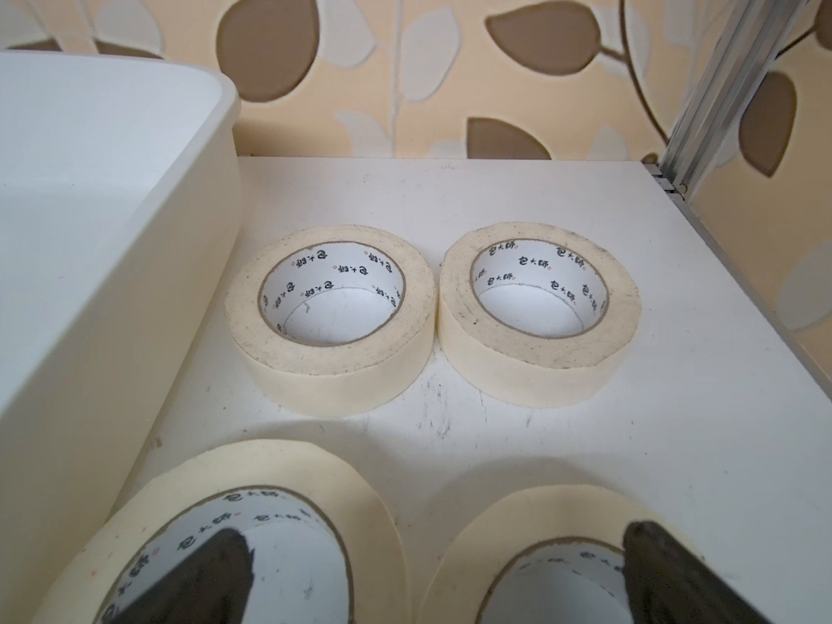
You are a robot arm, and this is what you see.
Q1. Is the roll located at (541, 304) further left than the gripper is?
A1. No

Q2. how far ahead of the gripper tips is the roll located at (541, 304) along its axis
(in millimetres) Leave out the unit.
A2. 187

